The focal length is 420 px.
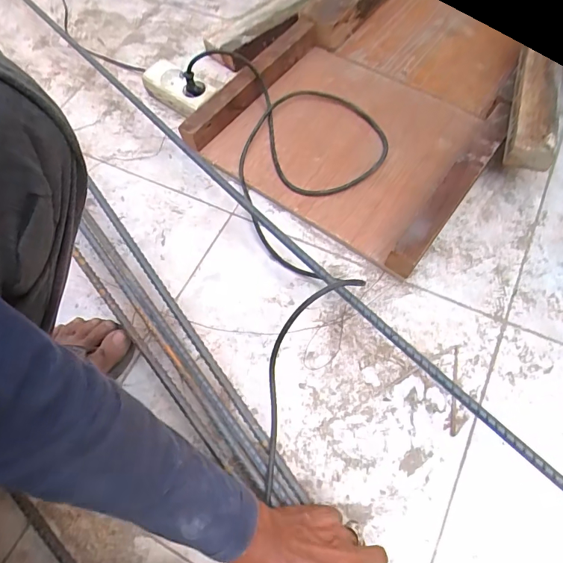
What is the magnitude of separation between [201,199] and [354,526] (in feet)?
1.566

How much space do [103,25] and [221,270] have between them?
70.9 centimetres

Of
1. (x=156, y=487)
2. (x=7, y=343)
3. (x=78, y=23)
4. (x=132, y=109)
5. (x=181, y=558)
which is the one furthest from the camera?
(x=78, y=23)

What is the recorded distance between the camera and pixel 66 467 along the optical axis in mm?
270

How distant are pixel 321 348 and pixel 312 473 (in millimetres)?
144

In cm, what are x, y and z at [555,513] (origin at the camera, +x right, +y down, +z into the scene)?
(28.3, 24.0, 43.9)

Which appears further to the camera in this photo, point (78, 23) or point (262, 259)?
point (78, 23)

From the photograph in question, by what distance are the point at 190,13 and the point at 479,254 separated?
81.2 cm

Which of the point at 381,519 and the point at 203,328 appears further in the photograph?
the point at 203,328

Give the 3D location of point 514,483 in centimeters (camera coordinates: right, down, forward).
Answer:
(25.1, 21.7, 45.6)

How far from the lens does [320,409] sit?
19.82 inches

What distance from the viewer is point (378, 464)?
0.473 m

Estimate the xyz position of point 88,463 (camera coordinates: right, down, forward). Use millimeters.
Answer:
(-124, 117, 273)

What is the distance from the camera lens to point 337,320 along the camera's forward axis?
0.551 metres

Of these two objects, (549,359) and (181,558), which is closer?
(181,558)

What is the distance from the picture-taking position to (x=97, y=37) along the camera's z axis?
0.890 meters

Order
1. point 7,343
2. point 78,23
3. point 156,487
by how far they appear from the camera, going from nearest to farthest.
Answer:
point 7,343 < point 156,487 < point 78,23

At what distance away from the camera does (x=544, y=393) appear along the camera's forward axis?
49.6 centimetres

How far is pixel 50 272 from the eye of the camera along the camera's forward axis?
0.981ft

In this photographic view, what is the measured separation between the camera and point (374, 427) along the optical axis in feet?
1.608

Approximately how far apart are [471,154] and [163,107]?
0.524 m

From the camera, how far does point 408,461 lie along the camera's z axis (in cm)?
47.2

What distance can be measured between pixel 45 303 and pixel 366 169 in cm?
48.7
